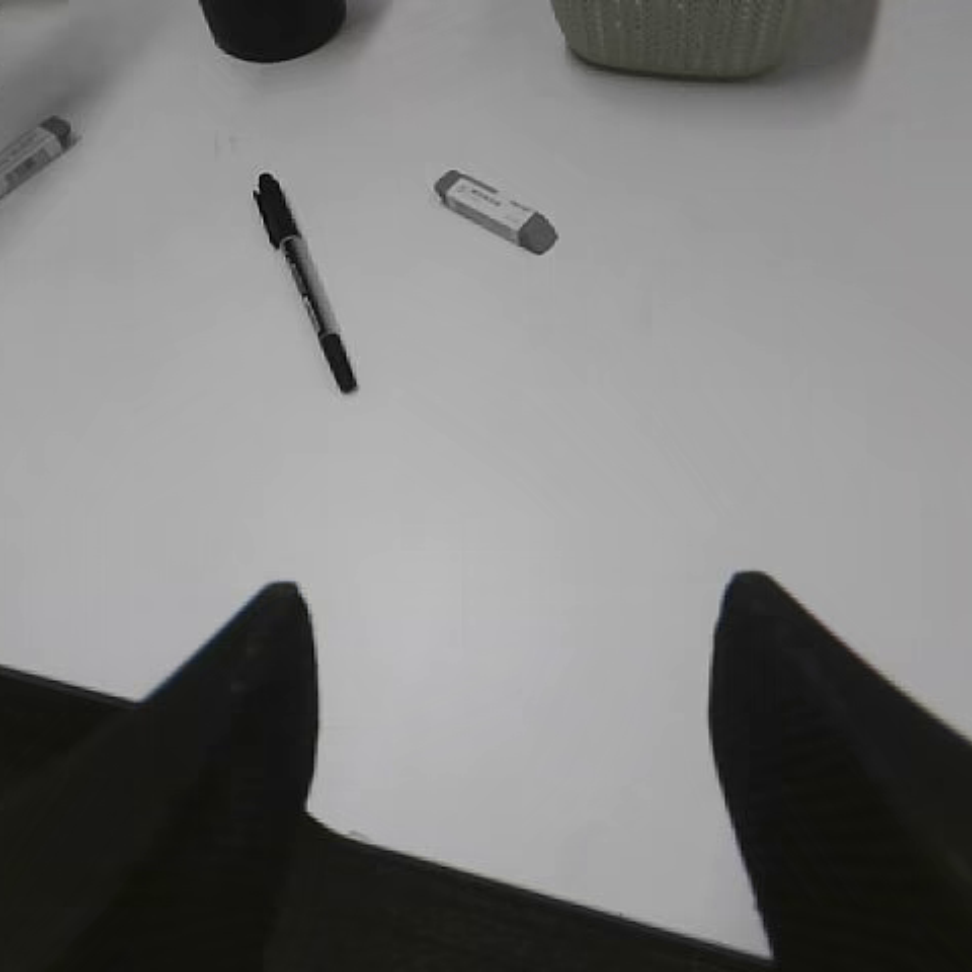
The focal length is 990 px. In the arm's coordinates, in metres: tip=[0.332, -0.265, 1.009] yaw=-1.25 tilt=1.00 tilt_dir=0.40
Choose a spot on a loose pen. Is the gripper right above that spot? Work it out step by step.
Loose pen: pixel (308, 278)
Spot straight below the gripper: (590, 919)
Error right in the picture ≈ -0.112 m
Error up in the picture ≈ 0.265 m
Picture right, in the arm's axes = (cos(yaw), sin(yaw)) = (cos(-1.25), sin(-1.25)) = (0.315, -0.949)
Picture up, in the arm's axes = (-sin(yaw), cos(yaw)) = (0.949, 0.315)
Move = error right × picture right + error up × picture up = -0.112 × (0.315, -0.949) + 0.265 × (0.949, 0.315) = (0.216, 0.190) m
Target = tip + move = (0.332, -0.265) + (0.216, 0.190) = (0.548, -0.075) m
Distance to move = √(0.216² + 0.190²) = 0.288 m
Lined up (within 0.02 m)? 0.288 ≥ 0.02, so no
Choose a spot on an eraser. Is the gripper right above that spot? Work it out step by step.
Eraser: pixel (495, 213)
Spot straight below the gripper: (590, 919)
Error right in the picture ≈ -0.028 m
Error up in the picture ≈ 0.297 m
Picture right, in the arm's axes = (cos(yaw), sin(yaw)) = (cos(-1.25), sin(-1.25)) = (0.315, -0.949)
Picture up, in the arm's axes = (-sin(yaw), cos(yaw)) = (0.949, 0.315)
Move = error right × picture right + error up × picture up = -0.028 × (0.315, -0.949) + 0.297 × (0.949, 0.315) = (0.273, 0.120) m
Target = tip + move = (0.332, -0.265) + (0.273, 0.120) = (0.605, -0.145) m
Distance to move = √(0.273² + 0.120²) = 0.298 m
Lined up (within 0.02 m)? 0.298 ≥ 0.02, so no
